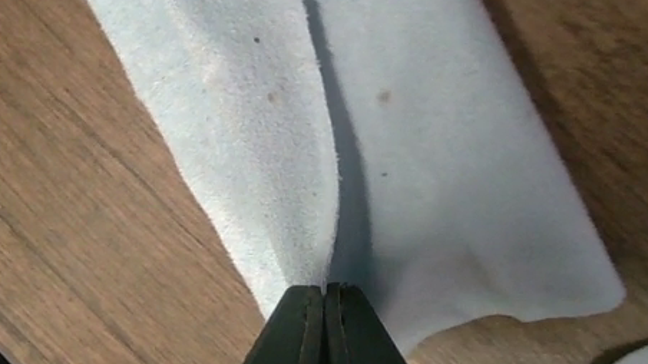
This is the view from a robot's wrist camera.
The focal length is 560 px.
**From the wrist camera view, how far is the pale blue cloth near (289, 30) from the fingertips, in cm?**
Around 5 cm, I'd say.

